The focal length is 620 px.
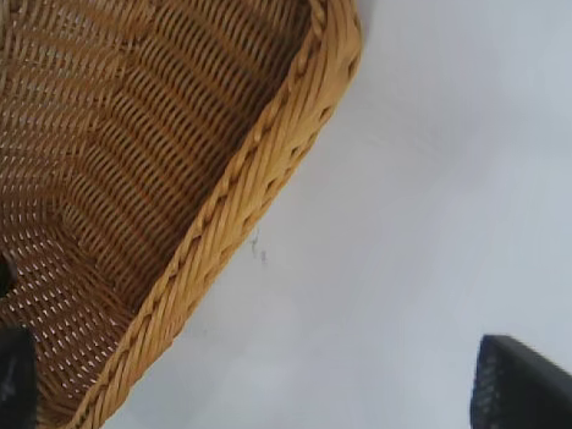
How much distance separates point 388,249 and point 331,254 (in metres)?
0.029

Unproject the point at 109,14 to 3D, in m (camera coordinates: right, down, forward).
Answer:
(-0.096, -0.109, 0.336)

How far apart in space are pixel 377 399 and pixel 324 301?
5.2cm

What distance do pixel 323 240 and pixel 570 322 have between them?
0.112m

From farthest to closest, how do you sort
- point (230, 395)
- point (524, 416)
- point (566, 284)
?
point (230, 395) → point (566, 284) → point (524, 416)

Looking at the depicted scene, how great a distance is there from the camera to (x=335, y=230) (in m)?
0.307

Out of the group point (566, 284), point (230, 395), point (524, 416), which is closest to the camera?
point (524, 416)

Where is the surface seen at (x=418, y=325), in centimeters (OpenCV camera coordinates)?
(6.0, 5.0, 28.8)

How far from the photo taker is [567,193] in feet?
0.837

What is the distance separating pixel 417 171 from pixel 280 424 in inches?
5.88

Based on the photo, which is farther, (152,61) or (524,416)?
(152,61)

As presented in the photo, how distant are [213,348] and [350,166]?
0.130 metres

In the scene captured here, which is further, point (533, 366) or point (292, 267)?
point (292, 267)

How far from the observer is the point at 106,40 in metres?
0.345

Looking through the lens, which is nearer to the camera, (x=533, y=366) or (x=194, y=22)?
(x=533, y=366)

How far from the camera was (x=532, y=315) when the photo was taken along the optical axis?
0.264m

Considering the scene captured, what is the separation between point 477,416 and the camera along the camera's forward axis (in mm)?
123

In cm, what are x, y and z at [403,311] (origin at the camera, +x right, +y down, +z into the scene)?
(5.4, 4.4, 29.1)

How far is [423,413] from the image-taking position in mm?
289

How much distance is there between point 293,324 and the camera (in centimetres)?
32.1

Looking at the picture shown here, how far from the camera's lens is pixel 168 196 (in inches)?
13.86

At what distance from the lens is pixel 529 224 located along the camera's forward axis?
0.861ft

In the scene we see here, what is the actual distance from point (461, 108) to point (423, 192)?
4.0cm
